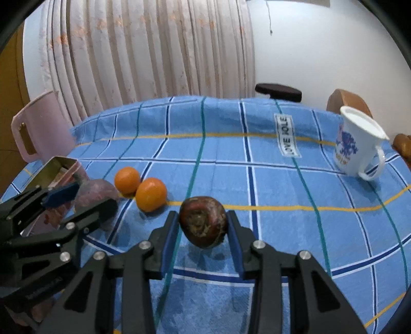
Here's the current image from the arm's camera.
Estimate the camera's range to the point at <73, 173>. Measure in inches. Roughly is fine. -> about 7 in
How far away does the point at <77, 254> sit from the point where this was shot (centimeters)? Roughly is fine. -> about 6 cm
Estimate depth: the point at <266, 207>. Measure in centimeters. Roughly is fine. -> about 16 cm
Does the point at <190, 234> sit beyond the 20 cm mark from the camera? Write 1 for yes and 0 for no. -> 0
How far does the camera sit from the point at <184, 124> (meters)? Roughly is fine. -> about 0.30 m
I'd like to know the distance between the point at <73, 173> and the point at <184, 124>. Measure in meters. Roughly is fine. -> about 0.23 m
